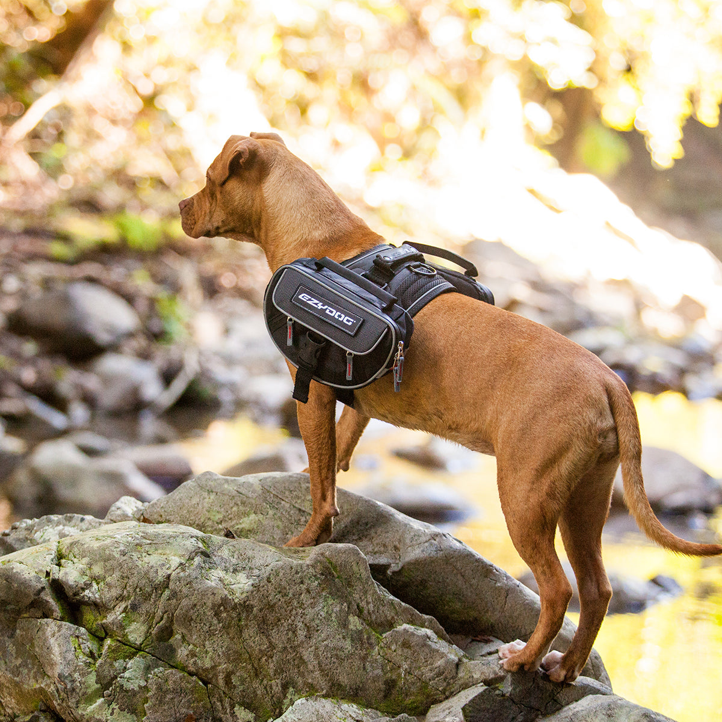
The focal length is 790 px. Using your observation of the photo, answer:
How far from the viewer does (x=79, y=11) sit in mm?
14945

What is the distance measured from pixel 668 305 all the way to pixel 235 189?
19.3 meters

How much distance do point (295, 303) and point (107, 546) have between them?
1268 mm

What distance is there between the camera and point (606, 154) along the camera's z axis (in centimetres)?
2933

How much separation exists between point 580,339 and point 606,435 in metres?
13.2

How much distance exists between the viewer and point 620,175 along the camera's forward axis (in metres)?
32.2

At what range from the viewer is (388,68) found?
19609 mm

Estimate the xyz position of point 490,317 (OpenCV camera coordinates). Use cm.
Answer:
(57, -19, 345)

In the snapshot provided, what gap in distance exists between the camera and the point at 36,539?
4.20 metres

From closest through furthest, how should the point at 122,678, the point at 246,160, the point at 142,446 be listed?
the point at 122,678
the point at 246,160
the point at 142,446

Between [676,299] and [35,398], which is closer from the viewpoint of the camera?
[35,398]

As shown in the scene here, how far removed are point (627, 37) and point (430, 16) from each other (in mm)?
5014

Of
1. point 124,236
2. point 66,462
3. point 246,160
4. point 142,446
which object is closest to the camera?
point 246,160

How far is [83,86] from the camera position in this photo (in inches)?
618

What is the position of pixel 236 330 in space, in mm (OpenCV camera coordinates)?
(-2161, -536, 13602)

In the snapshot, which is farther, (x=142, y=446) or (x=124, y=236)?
(x=124, y=236)

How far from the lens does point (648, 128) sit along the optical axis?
17703 millimetres

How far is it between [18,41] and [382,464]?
1156 cm

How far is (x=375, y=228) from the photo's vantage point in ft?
58.0

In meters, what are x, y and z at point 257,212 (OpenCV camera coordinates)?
(-0.53, -0.76, 4.01)

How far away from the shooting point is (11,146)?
45.9 feet

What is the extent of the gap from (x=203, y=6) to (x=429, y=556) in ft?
49.9

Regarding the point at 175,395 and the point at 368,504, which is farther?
the point at 175,395
